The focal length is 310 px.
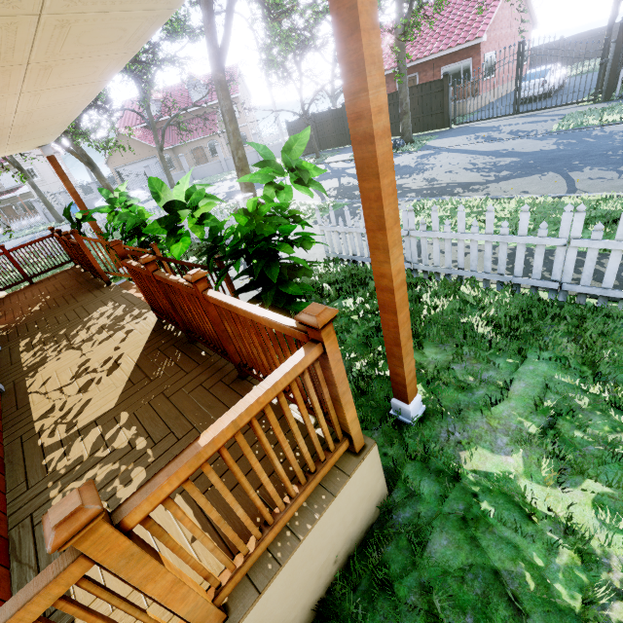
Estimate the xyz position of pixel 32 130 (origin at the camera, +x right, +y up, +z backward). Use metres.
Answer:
(-4.92, 3.19, -5.50)

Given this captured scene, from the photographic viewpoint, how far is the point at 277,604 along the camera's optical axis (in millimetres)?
1653

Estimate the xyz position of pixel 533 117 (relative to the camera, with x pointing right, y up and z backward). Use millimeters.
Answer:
(10147, 8860, -14211)

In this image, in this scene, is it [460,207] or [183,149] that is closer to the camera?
[460,207]

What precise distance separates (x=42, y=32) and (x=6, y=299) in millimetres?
7733

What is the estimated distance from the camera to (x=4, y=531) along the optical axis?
84.2 inches

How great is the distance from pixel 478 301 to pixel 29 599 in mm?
4626

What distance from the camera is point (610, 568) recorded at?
72.6 inches

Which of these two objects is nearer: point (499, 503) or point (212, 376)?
point (499, 503)

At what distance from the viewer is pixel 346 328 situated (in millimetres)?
4418

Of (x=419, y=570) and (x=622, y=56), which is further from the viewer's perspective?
(x=622, y=56)

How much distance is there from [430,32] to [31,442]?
2940cm

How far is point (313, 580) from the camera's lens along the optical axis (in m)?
1.87

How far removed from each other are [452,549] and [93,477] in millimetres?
2641

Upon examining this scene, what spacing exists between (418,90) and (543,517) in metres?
21.2

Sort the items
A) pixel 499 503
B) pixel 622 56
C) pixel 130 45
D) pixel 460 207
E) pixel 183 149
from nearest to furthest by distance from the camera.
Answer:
pixel 499 503, pixel 130 45, pixel 460 207, pixel 622 56, pixel 183 149

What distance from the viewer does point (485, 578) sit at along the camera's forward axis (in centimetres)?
193

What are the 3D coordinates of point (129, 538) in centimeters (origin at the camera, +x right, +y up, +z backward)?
(-61, -76, -105)

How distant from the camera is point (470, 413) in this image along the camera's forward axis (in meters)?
2.88

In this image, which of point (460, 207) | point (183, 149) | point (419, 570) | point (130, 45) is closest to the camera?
point (419, 570)

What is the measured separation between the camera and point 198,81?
35.0 meters

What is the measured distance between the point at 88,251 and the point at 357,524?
6526 millimetres

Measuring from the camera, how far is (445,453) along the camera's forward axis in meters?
2.64
